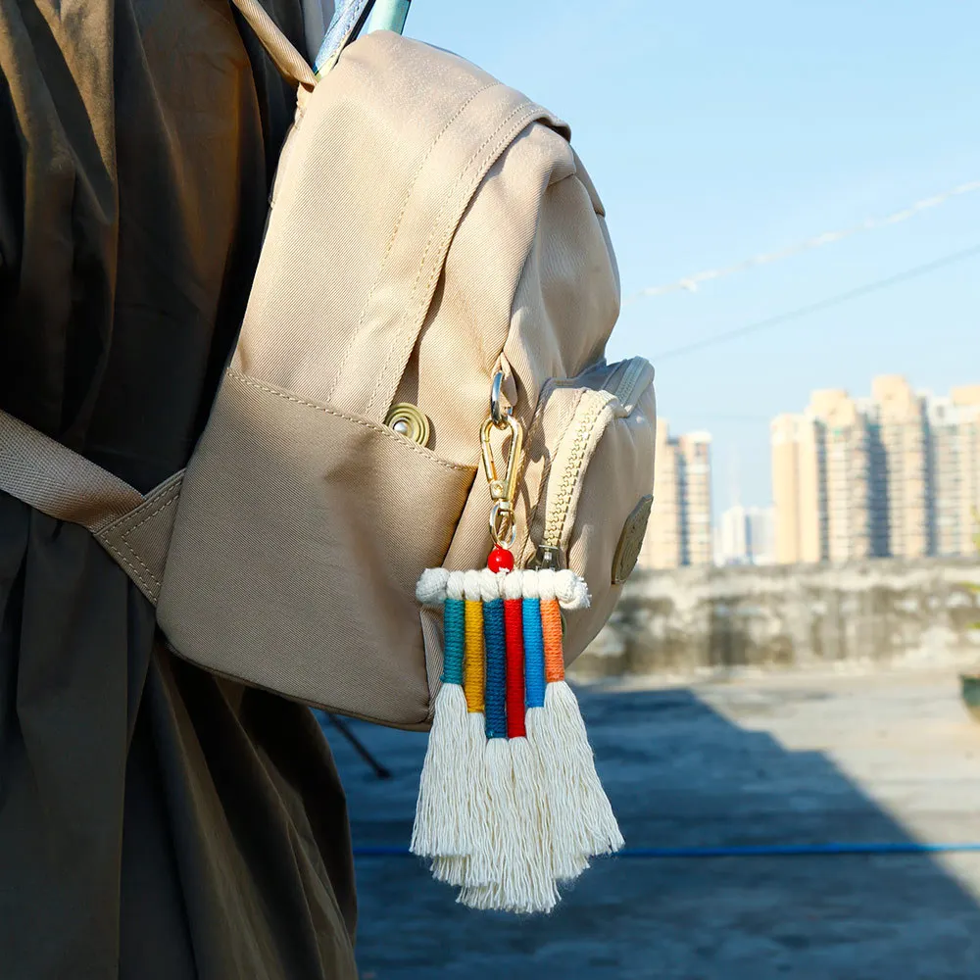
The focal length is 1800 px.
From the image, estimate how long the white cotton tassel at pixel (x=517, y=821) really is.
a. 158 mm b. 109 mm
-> b.
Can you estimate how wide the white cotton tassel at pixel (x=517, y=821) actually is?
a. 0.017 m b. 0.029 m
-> a.
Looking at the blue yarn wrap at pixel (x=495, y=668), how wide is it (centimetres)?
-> 0.6 cm
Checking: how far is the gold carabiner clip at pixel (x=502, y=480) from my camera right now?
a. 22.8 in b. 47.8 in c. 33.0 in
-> a.
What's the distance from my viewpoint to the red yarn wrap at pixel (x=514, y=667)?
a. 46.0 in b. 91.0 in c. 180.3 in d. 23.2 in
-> d.
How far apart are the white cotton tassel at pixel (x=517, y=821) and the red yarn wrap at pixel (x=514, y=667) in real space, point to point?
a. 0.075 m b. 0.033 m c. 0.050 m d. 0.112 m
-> c.
